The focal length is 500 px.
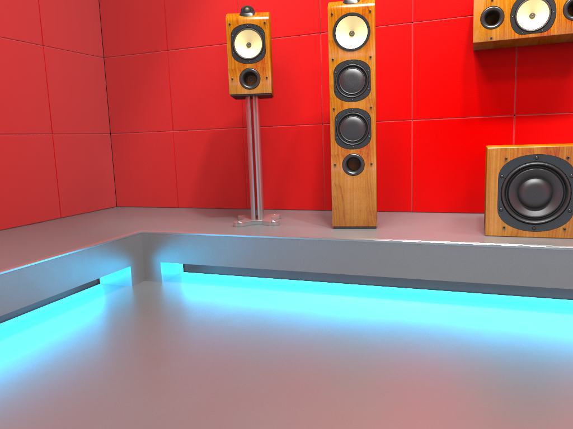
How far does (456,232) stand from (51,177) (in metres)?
2.27

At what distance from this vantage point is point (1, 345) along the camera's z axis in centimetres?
172

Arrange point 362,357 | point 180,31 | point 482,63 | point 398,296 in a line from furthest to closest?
1. point 180,31
2. point 482,63
3. point 398,296
4. point 362,357

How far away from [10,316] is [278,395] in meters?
1.28

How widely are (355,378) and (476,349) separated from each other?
434 mm

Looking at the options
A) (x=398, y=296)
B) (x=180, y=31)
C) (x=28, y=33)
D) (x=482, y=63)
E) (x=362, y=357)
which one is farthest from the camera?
(x=180, y=31)

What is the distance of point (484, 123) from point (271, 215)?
47.1 inches

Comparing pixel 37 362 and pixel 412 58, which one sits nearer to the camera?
pixel 37 362

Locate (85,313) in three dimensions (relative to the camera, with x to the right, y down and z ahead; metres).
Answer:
(-0.81, 0.40, 2.01)

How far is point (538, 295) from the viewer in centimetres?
202

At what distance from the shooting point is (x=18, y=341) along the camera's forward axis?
1.75m

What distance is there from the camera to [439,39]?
255 cm

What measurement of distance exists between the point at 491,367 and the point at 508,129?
58.2 inches

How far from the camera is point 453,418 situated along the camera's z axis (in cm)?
118

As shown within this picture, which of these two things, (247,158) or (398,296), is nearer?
(398,296)

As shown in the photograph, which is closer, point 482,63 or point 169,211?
point 482,63

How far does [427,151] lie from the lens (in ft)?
8.70

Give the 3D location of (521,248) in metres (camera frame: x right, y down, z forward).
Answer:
(0.86, 0.12, 1.83)

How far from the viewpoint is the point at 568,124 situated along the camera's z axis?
240 centimetres

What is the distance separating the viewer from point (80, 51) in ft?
10.2

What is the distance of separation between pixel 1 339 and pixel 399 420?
1419mm

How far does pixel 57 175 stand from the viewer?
2955 millimetres

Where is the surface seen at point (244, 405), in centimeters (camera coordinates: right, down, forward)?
(-11, 49, 127)
